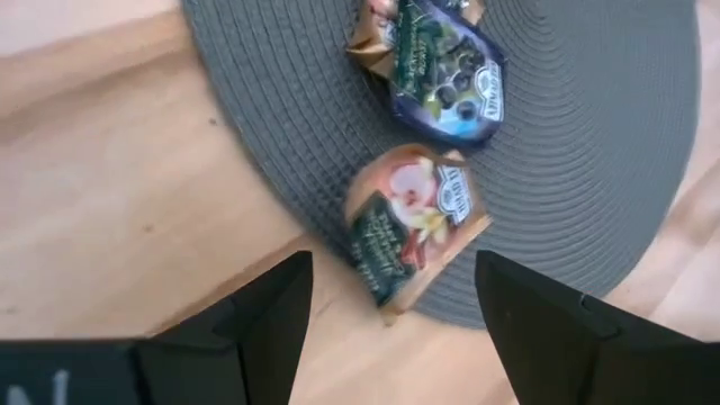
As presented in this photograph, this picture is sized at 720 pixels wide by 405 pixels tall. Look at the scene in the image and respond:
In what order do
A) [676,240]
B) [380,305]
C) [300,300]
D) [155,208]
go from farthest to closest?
1. [676,240]
2. [380,305]
3. [155,208]
4. [300,300]

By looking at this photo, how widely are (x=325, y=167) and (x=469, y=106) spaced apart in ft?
0.241

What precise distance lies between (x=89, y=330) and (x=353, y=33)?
14.5cm

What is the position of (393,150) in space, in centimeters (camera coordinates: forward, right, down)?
(14.8, 1.2, -2.3)

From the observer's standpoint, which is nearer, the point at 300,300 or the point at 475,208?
the point at 300,300

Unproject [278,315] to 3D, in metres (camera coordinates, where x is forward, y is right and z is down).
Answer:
(0.075, -0.017, 0.023)

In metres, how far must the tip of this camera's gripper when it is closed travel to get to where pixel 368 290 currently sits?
0.052

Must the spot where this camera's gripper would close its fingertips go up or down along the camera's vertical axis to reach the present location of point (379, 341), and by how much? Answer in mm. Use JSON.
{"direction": "down", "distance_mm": 40}

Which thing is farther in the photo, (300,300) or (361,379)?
(361,379)

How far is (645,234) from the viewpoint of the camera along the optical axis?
0.254 metres

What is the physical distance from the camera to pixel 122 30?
11.9cm

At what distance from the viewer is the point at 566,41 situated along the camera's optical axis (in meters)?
0.219

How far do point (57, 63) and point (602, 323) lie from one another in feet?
0.519

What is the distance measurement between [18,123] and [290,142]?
81 mm

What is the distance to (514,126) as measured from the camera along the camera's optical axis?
0.198 m

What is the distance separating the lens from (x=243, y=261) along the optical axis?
13.5 cm

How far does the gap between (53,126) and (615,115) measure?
297mm

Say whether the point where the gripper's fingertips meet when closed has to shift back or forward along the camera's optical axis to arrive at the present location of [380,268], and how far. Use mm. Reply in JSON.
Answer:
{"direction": "forward", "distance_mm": 33}

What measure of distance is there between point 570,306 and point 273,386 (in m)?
0.061

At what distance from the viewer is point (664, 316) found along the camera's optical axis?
0.878ft

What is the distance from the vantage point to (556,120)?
8.39 inches

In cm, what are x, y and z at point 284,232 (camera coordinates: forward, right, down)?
(14.1, -3.1, 1.0)

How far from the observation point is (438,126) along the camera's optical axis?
16.1 cm

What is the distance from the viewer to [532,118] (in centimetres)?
20.5

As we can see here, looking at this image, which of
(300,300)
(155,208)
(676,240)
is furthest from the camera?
(676,240)

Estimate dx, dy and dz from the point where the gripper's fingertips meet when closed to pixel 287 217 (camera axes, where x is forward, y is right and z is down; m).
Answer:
(0.032, -0.039, -0.014)

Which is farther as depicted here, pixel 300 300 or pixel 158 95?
pixel 158 95
